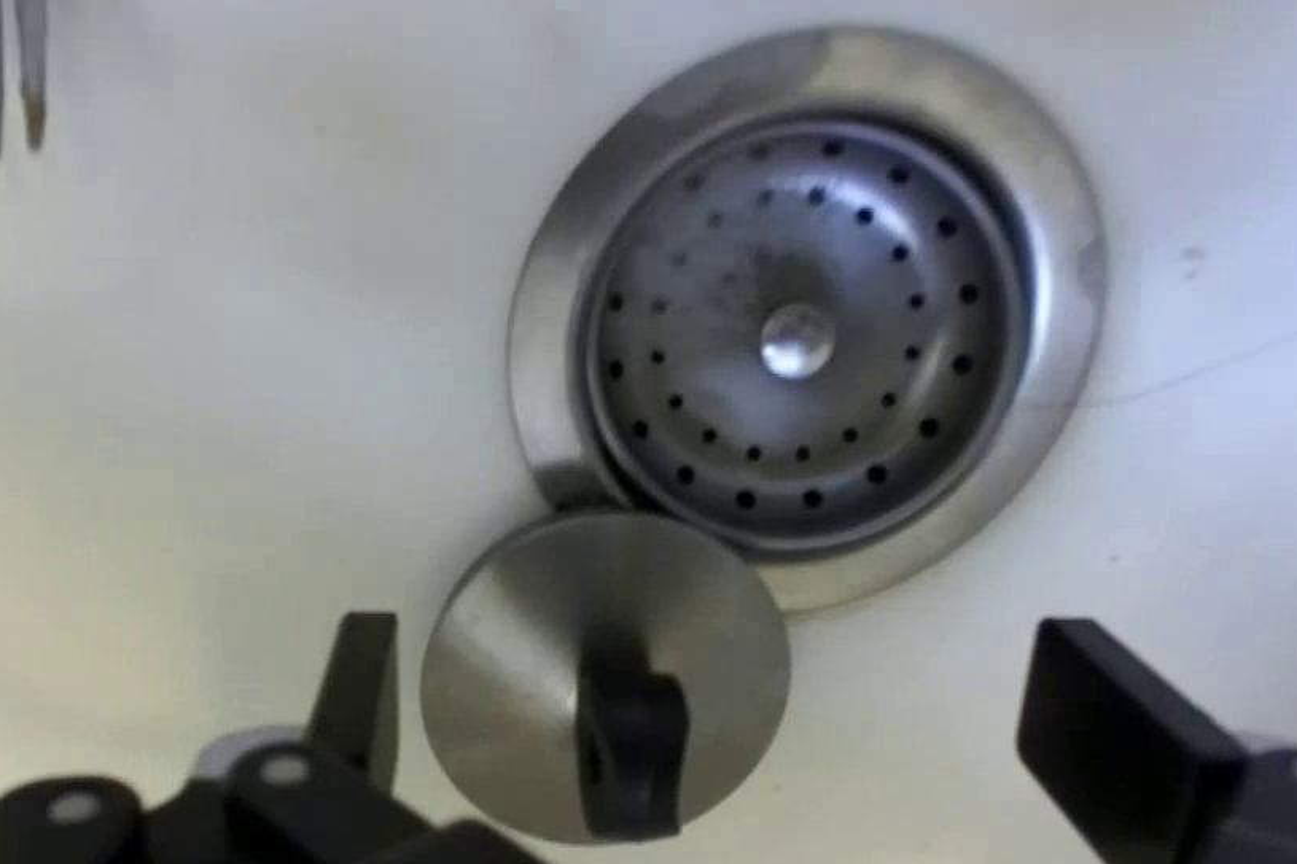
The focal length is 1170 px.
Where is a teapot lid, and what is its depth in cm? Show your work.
Location: (543, 677)
Edge pixels: (442, 610), (767, 749)
Span in pixels = sqrt((767 - 442)^2 + (749 - 610)^2) = 353 px
Physical span: about 7.4 cm
Distance = focal length * physical span / span in pixels = 1170 * 7.4 / 353 = 24.5 cm
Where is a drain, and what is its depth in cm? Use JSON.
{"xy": [796, 344], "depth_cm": 22.1}
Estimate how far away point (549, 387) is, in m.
0.219
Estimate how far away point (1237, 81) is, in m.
0.200
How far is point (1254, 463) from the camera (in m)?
0.230
